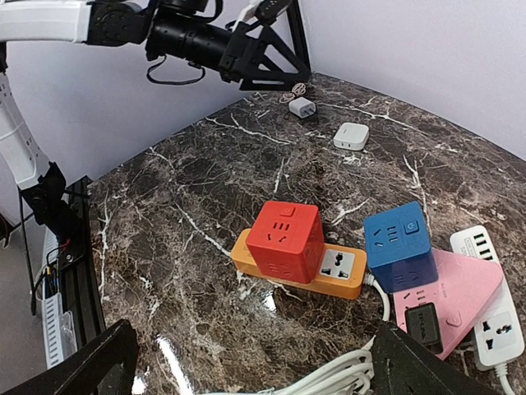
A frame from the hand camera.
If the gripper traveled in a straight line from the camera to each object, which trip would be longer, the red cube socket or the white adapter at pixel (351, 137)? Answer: the white adapter
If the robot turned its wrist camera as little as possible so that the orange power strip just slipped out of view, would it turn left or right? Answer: left
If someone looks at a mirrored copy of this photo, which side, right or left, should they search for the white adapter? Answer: left
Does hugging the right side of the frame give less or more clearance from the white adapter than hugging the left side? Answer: less
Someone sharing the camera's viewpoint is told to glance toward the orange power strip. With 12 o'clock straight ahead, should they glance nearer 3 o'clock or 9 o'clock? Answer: 3 o'clock
